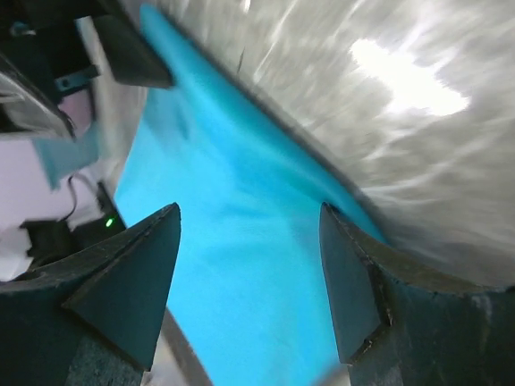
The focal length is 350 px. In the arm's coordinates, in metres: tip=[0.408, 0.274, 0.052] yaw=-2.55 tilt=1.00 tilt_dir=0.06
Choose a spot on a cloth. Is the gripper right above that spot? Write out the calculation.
Cloth: pixel (249, 305)
Going straight down, the gripper lands at: (297, 194)
Offset right in the picture ≈ -0.034 m
Offset up in the picture ≈ -0.093 m
Picture right, in the arm's axes = (cos(yaw), sin(yaw)) = (cos(-2.55), sin(-2.55)) = (-0.830, -0.558)
Picture up, in the arm's axes = (-sin(yaw), cos(yaw)) = (0.558, -0.830)
Move = offset right × picture right + offset up × picture up = -0.034 × (-0.830, -0.558) + (-0.093) × (0.558, -0.830) = (-0.024, 0.096) m
New position = tip + move = (0.408, 0.274) + (-0.024, 0.096) = (0.384, 0.370) m
Length of the move = √((-0.024)² + 0.096²) = 0.099 m
Lined up (within 0.02 m)? 0.099 ≥ 0.02, so no
